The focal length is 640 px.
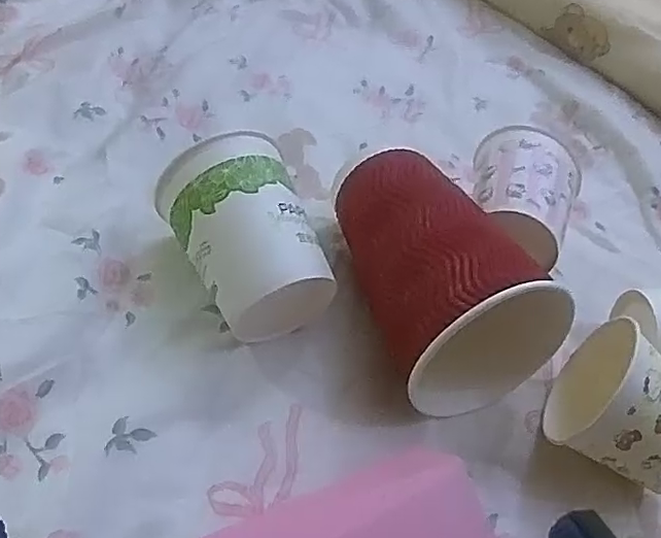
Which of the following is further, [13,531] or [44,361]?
[44,361]

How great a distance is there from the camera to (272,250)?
0.887 feet

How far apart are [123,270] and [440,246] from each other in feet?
0.51

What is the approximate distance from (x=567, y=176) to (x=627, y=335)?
0.12 m

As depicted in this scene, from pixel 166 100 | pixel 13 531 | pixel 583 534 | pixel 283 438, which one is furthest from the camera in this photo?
pixel 166 100

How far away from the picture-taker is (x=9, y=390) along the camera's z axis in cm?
24.2

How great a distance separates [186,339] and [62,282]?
0.07 m

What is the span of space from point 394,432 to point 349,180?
129mm

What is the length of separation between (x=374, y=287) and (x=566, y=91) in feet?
1.07

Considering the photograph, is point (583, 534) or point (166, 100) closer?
point (583, 534)

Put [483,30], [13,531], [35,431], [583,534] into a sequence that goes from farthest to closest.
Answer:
[483,30] > [35,431] > [13,531] > [583,534]

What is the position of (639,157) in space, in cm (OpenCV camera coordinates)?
(24.7, -9.3, 46.0)

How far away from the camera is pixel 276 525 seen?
202 mm

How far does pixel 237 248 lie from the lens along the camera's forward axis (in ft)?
0.89

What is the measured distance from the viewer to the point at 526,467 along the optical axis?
289 mm

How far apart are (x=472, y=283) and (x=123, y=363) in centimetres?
15.6

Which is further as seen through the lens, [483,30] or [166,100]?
[483,30]

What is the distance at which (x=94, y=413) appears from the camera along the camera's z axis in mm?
253

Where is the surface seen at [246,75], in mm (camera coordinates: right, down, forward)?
(-57, -138, 434)

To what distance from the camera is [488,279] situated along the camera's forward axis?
251 mm

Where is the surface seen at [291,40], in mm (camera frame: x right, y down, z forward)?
(-28, -179, 476)

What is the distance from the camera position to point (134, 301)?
29.7 centimetres

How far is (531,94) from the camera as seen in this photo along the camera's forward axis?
1.670 feet
